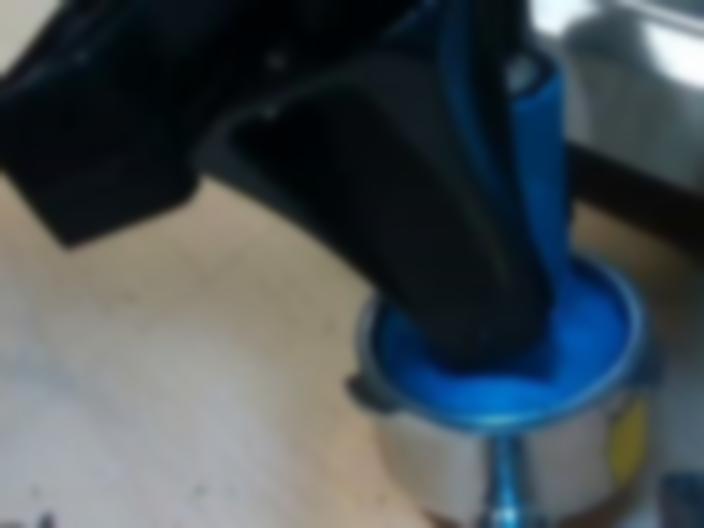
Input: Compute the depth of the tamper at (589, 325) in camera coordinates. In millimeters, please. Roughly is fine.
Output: Close to 219 millimetres.
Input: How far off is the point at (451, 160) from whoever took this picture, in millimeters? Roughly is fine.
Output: Close to 171 millimetres.
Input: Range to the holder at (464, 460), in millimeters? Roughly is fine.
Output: The holder at (464, 460) sits about 209 millimetres away.
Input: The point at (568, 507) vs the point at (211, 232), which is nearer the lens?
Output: The nearer one is the point at (568, 507).
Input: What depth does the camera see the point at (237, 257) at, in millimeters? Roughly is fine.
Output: Its depth is about 311 millimetres.
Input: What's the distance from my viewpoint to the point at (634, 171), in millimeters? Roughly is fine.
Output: 282 millimetres or so.
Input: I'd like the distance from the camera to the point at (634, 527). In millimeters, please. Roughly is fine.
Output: The depth is 232 millimetres.
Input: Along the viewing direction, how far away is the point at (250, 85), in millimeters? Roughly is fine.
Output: The point at (250, 85) sits about 154 millimetres away.
